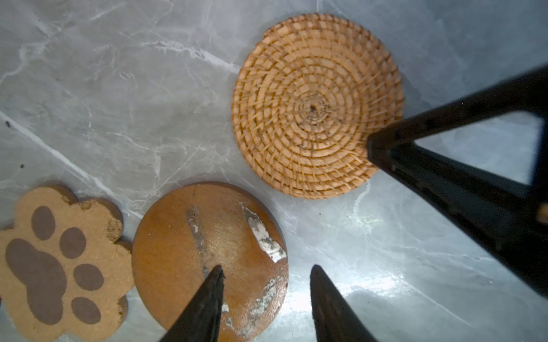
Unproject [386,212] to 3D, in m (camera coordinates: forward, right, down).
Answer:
(0.128, 0.080, 0.028)

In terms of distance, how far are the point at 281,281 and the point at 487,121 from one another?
16.0 centimetres

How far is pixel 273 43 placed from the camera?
0.403 feet

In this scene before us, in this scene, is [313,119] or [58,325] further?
[58,325]

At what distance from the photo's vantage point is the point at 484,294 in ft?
0.42

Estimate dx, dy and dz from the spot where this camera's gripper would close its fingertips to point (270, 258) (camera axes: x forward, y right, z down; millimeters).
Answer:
(31, 3, 4)

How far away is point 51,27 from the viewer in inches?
5.44

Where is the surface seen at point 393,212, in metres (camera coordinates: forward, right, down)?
(0.128, 0.084, 0.028)

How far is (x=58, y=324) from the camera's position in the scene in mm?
150

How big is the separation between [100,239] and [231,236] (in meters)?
0.10

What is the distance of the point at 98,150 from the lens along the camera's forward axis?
14.3 centimetres

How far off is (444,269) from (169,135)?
0.20 meters

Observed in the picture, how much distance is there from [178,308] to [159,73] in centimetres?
15.5

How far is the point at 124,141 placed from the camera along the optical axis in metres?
0.14

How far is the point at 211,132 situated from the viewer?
0.13m

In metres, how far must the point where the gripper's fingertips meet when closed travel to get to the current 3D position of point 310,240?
0.05

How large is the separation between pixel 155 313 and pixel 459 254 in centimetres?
21.1

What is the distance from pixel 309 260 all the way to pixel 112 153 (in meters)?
0.16

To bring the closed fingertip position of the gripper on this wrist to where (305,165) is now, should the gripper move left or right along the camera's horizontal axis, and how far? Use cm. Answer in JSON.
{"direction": "right", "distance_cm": 2.6}

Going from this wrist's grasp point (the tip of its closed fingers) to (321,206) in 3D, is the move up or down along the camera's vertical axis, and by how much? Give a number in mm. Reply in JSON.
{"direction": "up", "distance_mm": 26}

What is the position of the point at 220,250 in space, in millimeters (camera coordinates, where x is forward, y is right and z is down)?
(128, -31, 52)

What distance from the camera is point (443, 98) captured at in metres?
0.12

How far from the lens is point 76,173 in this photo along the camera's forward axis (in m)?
0.15

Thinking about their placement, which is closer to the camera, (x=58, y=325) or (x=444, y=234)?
(x=444, y=234)

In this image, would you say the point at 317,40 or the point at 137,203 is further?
the point at 137,203
